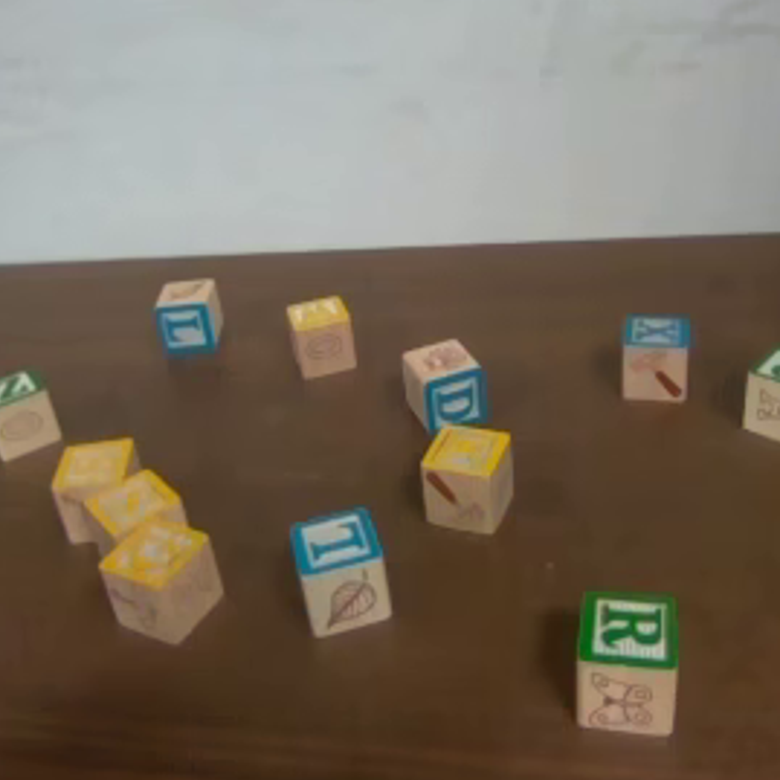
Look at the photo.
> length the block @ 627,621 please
About 42 millimeters.
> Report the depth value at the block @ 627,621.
About 300 millimeters.
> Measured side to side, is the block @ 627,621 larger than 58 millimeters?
No.
